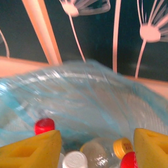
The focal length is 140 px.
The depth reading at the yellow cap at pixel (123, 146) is 0.204 m.
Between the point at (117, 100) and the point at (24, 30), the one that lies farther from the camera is the point at (24, 30).
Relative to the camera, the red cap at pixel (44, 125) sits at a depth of 0.205 m.
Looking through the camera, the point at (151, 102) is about 0.124 m away.
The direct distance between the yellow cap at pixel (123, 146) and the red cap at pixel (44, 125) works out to 0.121 m.
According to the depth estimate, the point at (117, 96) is 0.146 m from the camera.
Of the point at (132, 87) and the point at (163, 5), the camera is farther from the point at (163, 5).
